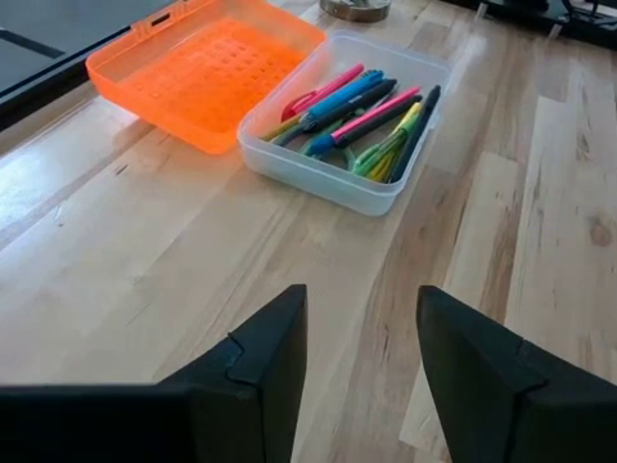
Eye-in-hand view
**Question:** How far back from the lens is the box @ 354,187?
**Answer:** Approximately 29.0 cm

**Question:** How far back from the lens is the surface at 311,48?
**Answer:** Approximately 45.0 cm

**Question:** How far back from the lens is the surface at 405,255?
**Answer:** Approximately 29.5 cm

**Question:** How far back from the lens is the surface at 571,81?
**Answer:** Approximately 49.7 cm

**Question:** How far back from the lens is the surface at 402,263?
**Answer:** Approximately 29.1 cm

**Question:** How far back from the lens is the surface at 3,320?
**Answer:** Approximately 24.1 cm

